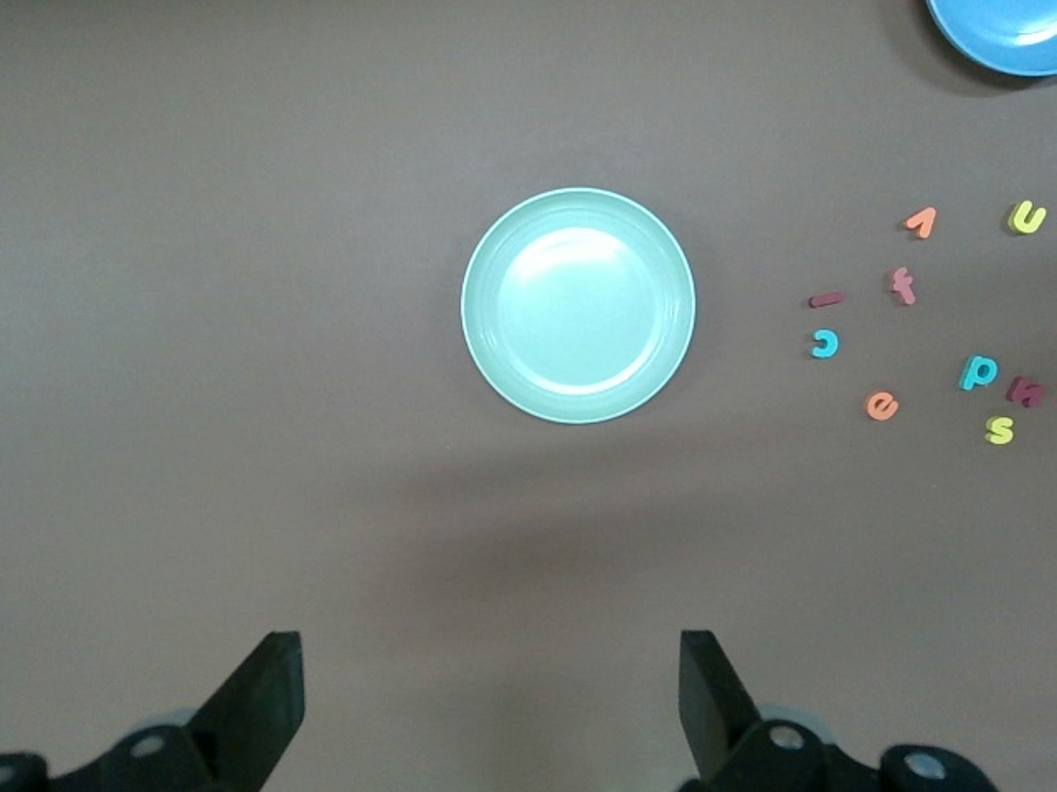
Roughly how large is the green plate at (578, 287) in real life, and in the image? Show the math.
Real size ≈ 19.8 cm
Opposite edges: (578, 188), (578, 423)
Size in pixels = 423 - 188 = 235 px
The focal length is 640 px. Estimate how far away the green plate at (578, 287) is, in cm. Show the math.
Distance = focal length · real size / size in pixels = 640 · 19.8 / 235 = 53.9 cm
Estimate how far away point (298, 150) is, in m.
0.547
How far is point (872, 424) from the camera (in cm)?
57.6
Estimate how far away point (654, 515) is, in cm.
59.2
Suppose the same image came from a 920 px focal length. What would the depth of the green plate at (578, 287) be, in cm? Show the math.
Distance = focal length · real size / size in pixels = 920 · 19.8 / 235 = 77.5 cm
